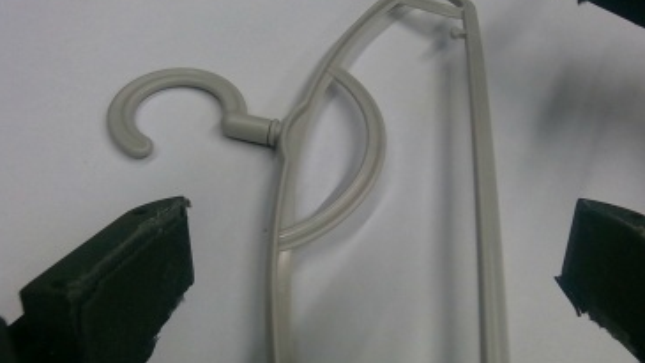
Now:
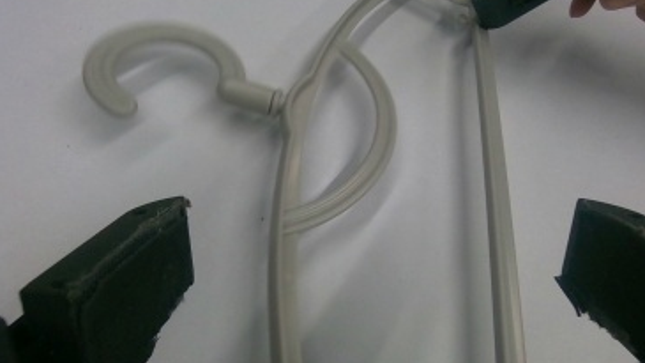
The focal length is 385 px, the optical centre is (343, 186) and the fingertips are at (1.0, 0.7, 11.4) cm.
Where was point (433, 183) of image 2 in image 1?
[422, 195]
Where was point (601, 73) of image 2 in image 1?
[595, 88]
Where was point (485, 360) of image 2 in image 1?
[467, 359]
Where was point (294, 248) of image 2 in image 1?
[288, 262]
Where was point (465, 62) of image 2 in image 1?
[457, 75]
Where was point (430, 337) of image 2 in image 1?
[413, 338]
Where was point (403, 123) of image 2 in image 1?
[394, 139]
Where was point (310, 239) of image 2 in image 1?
[304, 253]
